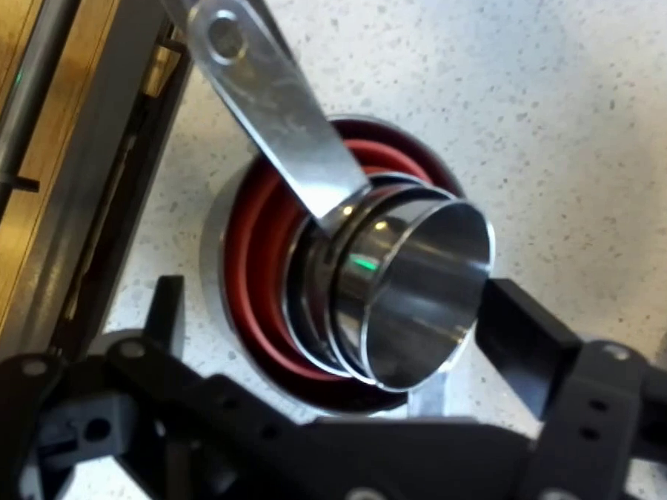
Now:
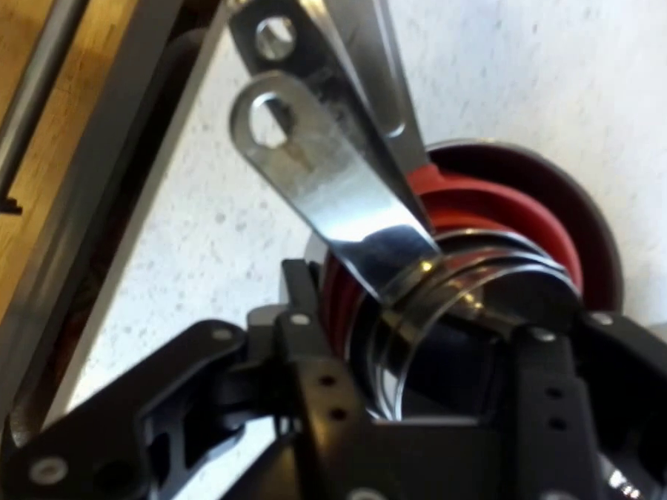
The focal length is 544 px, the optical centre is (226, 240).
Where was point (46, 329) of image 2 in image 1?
[64, 303]
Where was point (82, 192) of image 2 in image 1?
[95, 146]
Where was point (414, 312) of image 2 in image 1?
moved
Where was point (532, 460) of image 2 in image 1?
on the gripper
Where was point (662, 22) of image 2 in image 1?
out of view
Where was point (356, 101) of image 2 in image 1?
moved
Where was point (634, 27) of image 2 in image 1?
out of view
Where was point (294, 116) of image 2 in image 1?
moved
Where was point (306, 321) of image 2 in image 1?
on the gripper
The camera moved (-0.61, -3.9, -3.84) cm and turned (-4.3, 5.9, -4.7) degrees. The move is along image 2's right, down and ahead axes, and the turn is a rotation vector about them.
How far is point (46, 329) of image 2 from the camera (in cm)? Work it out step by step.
Same point in image 1: (64, 303)
Lens distortion: small
Without the rotation = (64, 303) rotated by (4.3, -5.9, 4.7) degrees = (-1, 247)
Disparity in y = 247 - 329 = -82 px
Pixels from centre = 247 - 240 = 7 px
Depth = (focal length * move down - pixels from centre * move ahead) / disparity = (544 * (-3.9) - 7 * (-3.84)) / (-82) = (-2121.6 - (-26.88)) / (-82) = -2094.72 / (-82) = 25.5 cm
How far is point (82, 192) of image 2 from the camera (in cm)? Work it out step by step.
Same point in image 1: (95, 146)
Lens distortion: small
Without the rotation = (95, 146) rotated by (4.3, -5.9, 4.7) degrees = (42, 86)
Disparity in y = 86 - 192 = -106 px
Pixels from centre = 86 - 240 = -154 px
Depth = (focal length * move down - pixels from centre * move ahead) / disparity = (544 * (-3.9) - (-154) * (-3.84)) / (-106) = (-2121.6 - 591.36) / (-106) = -2712.96 / (-106) = 25.6 cm
